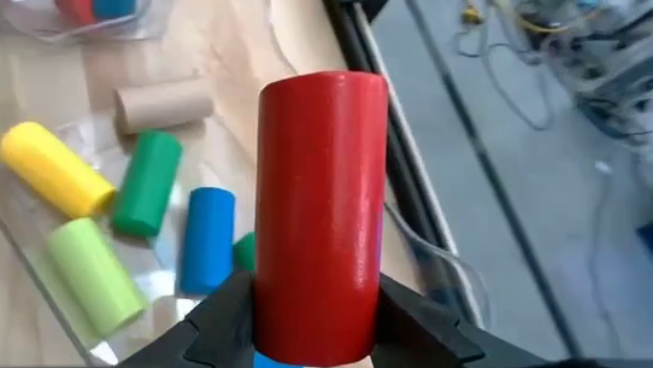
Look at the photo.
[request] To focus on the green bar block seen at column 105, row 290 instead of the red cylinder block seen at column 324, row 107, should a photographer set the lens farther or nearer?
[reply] farther
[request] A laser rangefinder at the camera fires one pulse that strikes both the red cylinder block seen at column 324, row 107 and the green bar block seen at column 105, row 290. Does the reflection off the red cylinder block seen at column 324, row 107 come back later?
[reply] no
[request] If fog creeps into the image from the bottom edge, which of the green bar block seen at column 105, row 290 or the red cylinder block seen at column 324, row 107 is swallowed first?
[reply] the green bar block
